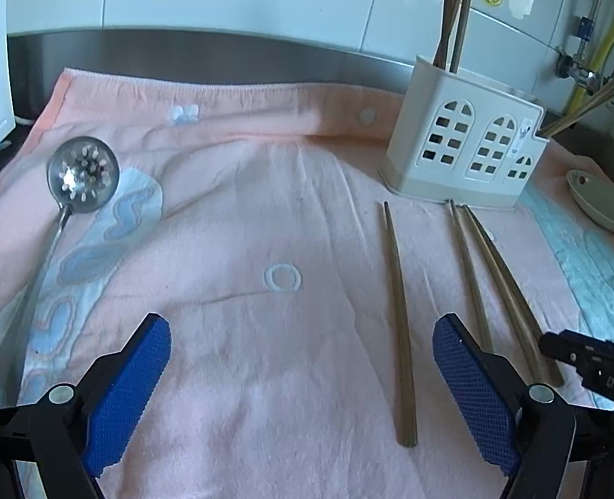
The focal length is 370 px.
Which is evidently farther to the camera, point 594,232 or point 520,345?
point 594,232

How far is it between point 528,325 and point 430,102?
224 millimetres

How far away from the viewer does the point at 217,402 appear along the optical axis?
7.04 inches

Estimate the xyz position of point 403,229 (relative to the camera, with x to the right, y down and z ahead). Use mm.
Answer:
(91, -19, 336)

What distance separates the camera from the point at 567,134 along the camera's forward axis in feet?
1.787

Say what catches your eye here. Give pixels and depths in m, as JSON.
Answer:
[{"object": "holder", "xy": [465, 143], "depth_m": 0.344}, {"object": "perforated metal ladle", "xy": [63, 214], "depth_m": 0.247}, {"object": "single chopstick", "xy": [398, 322], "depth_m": 0.247}]

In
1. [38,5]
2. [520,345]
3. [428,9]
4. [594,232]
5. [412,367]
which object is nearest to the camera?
[412,367]

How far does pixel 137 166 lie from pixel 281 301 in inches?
7.64

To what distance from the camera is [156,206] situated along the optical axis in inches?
11.06

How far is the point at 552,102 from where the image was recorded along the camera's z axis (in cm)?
52.4

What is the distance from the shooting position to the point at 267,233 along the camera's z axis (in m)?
0.288

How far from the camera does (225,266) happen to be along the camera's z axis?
253 mm

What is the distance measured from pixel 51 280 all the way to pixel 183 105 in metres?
0.268

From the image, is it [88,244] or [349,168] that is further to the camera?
[349,168]

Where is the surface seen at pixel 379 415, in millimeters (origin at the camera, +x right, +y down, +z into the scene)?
(42, 96, 193)

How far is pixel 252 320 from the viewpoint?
8.86 inches

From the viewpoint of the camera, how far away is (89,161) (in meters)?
0.254

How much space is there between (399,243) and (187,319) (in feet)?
0.631
